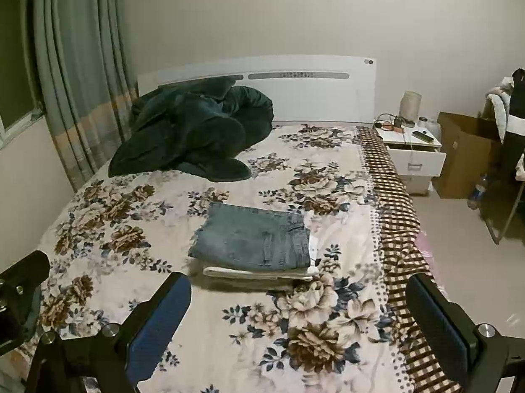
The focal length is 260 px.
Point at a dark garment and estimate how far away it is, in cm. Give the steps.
Position in the image: (237, 238)
Opposite edges: (197, 232), (308, 246)
Apparent size = √((308 − 197)² + (246 − 232)²) = 112 px
Actual size ≈ 30.8 cm
Distance from the camera = focal length × actual size / apparent size = 260 × 30.8 / 112 = 71.5 cm
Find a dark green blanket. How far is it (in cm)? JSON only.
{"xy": [193, 126], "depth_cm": 112.4}
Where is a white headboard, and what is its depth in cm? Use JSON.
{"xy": [312, 89], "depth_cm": 165.7}
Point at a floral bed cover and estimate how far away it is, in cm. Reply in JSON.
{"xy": [323, 368], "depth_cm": 52.9}
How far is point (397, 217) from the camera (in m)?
0.956
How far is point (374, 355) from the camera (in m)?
0.547
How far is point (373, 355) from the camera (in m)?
0.547
